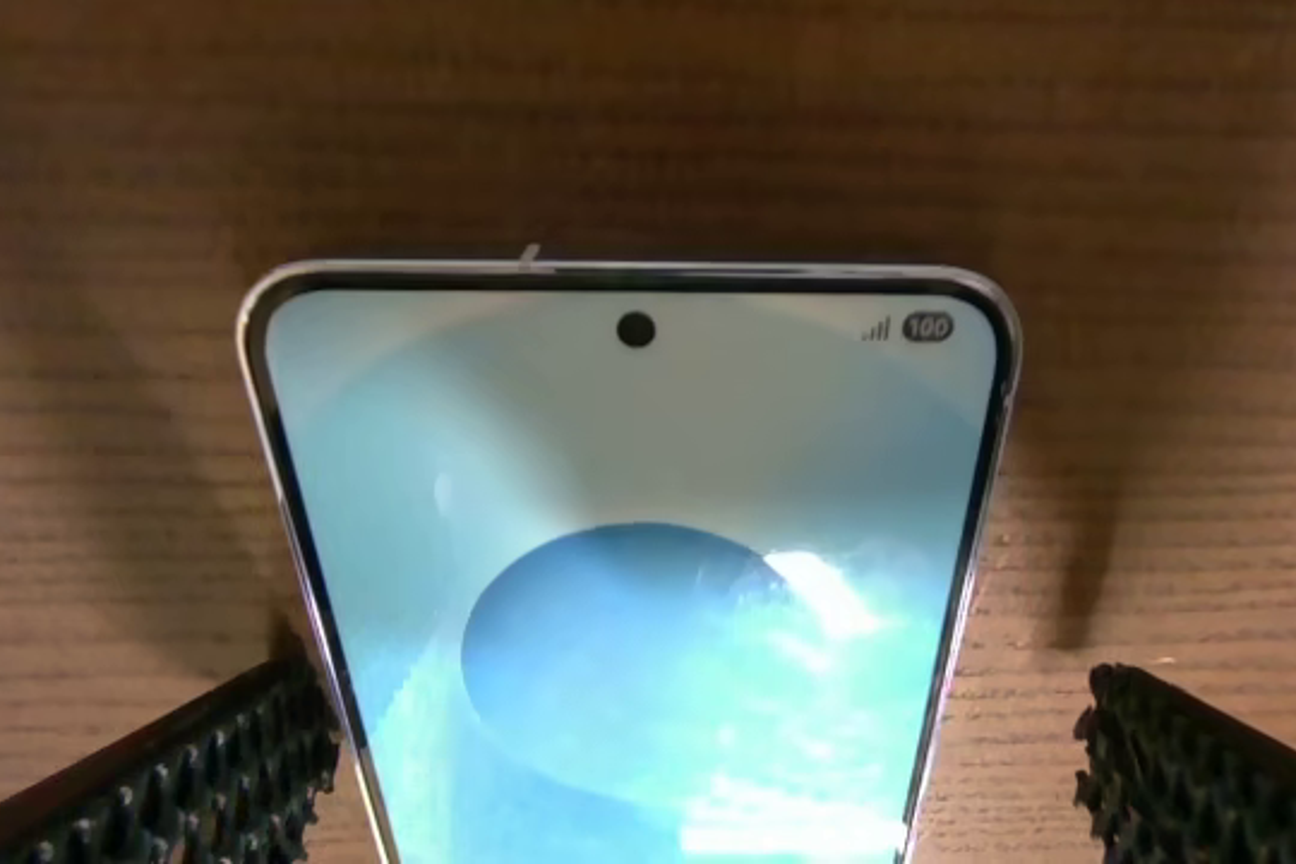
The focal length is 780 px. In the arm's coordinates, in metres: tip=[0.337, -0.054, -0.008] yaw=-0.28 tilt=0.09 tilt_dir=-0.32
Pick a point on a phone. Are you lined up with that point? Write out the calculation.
Phone: at (634, 577)
Where the gripper would land: (708, 709)
Error right in the picture ≈ -0.008 m
Error up in the picture ≈ 0.024 m
Picture right, in the arm's axes = (cos(yaw), sin(yaw)) = (cos(-0.28), sin(-0.28)) = (0.961, -0.276)
Picture up, in the arm's axes = (-sin(yaw), cos(yaw)) = (0.276, 0.961)
Move = error right × picture right + error up × picture up = -0.008 × (0.961, -0.276) + 0.024 × (0.276, 0.961) = (-0.001, 0.025) m
Goal = tip + move = (0.337, -0.054) + (-0.001, 0.025) = (0.336, -0.029) m
Distance to move = √((-0.001)² + 0.025²) = 0.025 m
Lined up (within 0.02 m)? 0.025 ≥ 0.02, so no
